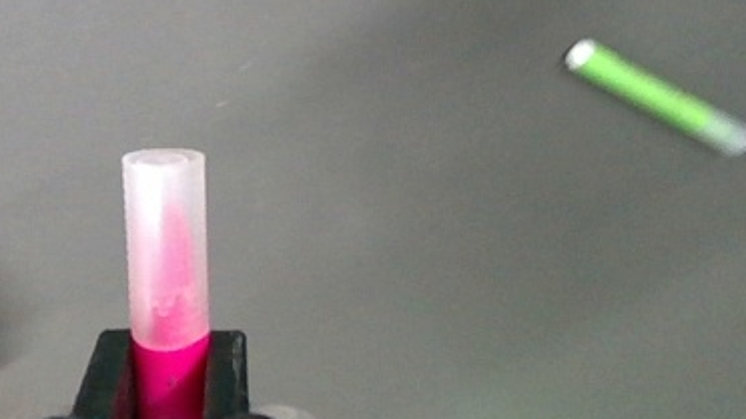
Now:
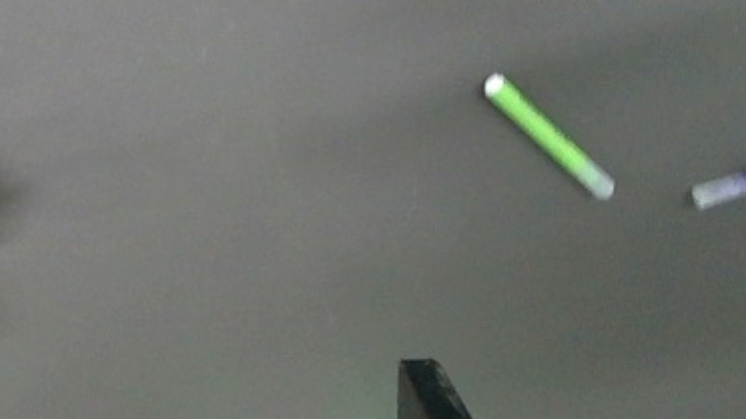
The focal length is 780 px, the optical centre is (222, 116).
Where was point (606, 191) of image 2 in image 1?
[742, 143]
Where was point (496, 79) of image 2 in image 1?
[583, 46]
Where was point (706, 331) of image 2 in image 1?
out of view
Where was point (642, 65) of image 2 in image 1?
out of view
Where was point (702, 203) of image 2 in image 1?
out of view
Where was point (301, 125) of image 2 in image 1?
[359, 160]
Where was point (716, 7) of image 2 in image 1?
out of view
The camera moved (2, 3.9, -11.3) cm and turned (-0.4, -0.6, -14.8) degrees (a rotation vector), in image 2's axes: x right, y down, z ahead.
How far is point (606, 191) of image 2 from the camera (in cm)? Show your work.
Same point in image 1: (742, 143)
Lens distortion: small
Without the rotation = (742, 143) rotated by (0.4, 0.6, 14.8) degrees = (730, 272)
Disparity in x = 730 - 606 = 124 px
Pixels from centre = 730 - 222 = 508 px
Depth = (focal length × move right - pixels from centre × move ahead) / disparity = (780 × 2 - 508 × (-11.3)) / 124 = (1560 - (-5740.4)) / 124 = 7300.4 / 124 = 58.9 cm
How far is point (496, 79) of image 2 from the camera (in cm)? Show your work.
Same point in image 1: (583, 46)
Lens distortion: small
Without the rotation = (583, 46) rotated by (0.4, 0.6, 14.8) degrees = (600, 136)
Disparity in x = 600 - 496 = 104 px
Pixels from centre = 600 - 222 = 378 px
Depth = (focal length × move right - pixels from centre × move ahead) / disparity = (780 × 2 - 378 × (-11.3)) / 104 = (1560 - (-4271.4)) / 104 = 5831.4 / 104 = 56.1 cm
